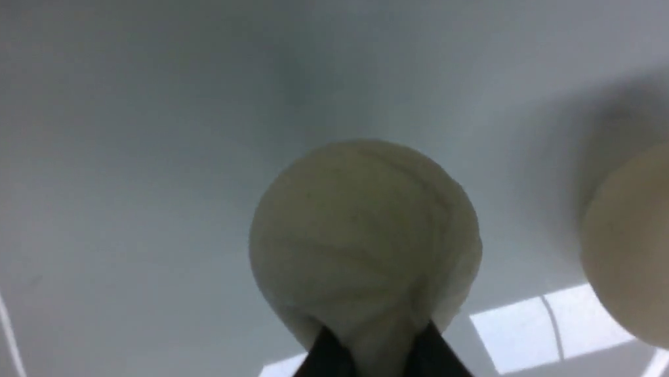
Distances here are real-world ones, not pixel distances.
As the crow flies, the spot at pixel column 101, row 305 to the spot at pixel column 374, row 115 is 9.5 cm.
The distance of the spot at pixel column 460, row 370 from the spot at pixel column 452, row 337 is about 9.1 cm.
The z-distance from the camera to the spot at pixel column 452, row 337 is 17.9 cm.
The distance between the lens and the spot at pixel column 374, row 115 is 16.3 cm.
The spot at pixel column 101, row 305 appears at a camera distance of 17.3 cm.
